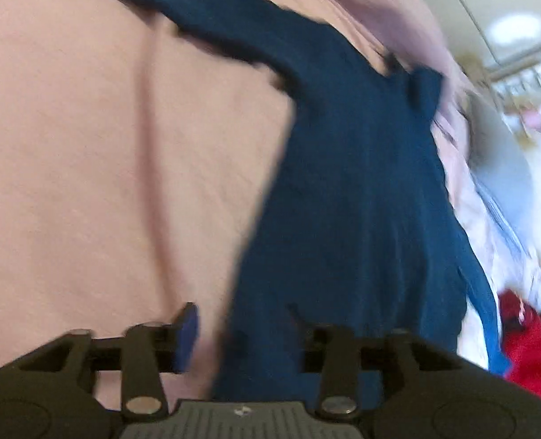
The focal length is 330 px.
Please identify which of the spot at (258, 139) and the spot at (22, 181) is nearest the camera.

spot at (22, 181)

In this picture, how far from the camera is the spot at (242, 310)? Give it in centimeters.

21.6

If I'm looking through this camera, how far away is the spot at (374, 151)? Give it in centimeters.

38.7

